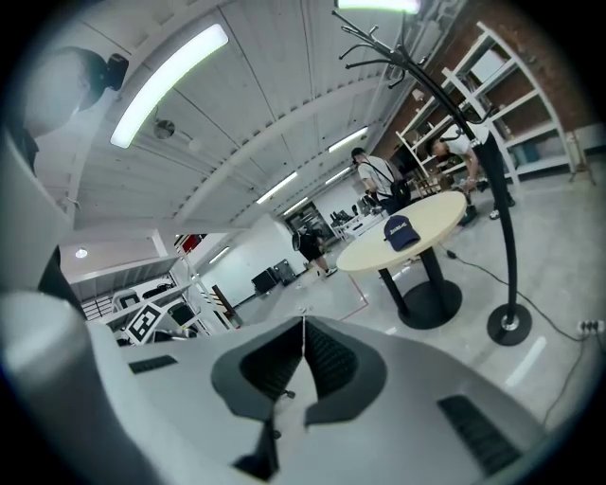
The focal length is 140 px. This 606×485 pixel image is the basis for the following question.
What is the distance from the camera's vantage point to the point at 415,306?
101.6 centimetres

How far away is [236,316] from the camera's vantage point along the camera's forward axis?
4479mm

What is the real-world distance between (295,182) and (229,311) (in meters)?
5.175

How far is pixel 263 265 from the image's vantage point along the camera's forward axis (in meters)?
5.217

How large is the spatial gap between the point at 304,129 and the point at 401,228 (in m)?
2.992

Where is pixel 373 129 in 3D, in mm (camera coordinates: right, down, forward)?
(2278, -3867, 3706)

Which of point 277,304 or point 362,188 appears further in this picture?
point 362,188

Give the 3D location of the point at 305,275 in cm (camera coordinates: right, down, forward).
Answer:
(2.1, 109.5, 525.3)

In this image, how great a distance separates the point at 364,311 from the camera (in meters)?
1.469

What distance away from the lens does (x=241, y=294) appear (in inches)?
206.35

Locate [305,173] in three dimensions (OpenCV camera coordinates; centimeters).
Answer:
(1.9, -240.0, 447.5)

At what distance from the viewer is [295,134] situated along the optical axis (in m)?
2.489

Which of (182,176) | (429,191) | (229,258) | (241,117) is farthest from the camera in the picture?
(229,258)

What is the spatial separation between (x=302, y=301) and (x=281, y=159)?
326.4cm

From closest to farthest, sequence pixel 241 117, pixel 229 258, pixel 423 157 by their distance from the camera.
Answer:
pixel 241 117 < pixel 423 157 < pixel 229 258

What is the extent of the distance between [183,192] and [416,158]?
496.2 cm

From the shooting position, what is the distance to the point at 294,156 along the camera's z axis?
3.267 m

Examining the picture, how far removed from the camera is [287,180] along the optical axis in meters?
3.257

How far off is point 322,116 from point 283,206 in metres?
3.584

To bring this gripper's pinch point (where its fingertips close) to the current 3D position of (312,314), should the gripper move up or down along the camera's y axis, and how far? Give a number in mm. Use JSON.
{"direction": "down", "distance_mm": 1040}

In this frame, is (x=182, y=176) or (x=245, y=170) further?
(x=245, y=170)

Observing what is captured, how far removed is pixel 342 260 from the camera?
1.036 meters

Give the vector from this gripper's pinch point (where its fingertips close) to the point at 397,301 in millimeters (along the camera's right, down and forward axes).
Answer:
(796, 425, 949)

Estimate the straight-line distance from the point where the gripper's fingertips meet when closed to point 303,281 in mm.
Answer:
4486

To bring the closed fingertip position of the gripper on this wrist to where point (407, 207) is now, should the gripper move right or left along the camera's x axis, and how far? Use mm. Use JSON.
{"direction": "right", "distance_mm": 972}

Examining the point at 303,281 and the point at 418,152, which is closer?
the point at 418,152

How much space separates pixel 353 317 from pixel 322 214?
4.711 meters
